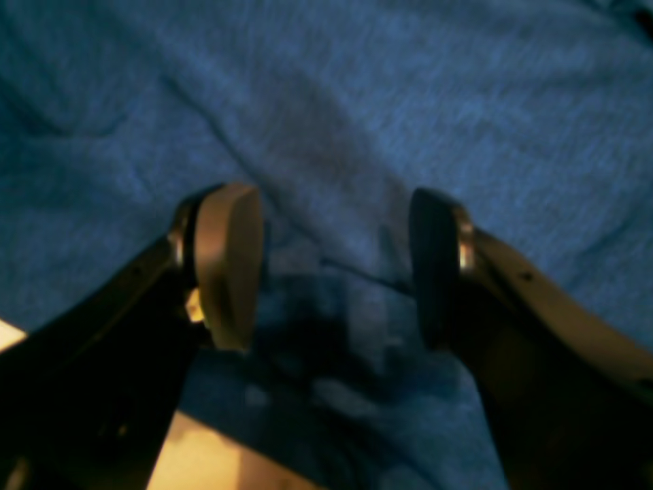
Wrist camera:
1. how far away is the shirt at pixel [371, 109] from the camera in this shot
Measure in centimetres. Tell me briefly.
15.0 cm or so.
2. Distance of the spot at [113, 152] from the lens (centimetres)? Answer in a sentence.
It's about 15.1 cm away.
3. Estimate the distance that separates the shirt at pixel [371, 109] and the spot at [396, 207]. Measure in centimetres. Tell me briefly.
About 4.0 cm.
4. Depth of the spot at [381, 182] from the viewer (centimetres)? Answer in a sentence.
The depth is 15.2 cm.
5. How far away does the spot at [407, 404] sit from the point where this was shot (centimetres)? Tell me briefly.
Roughly 14.5 cm from the viewpoint.
6. the depth at the spot at [396, 207] (centimetres)? Answer in a sentence.
It's roughly 15.1 cm from the lens.
7. what is distance of the spot at [500, 131] to the camera
Measure in centimetres. Tell me briefly.
Looks like 15.2 cm.
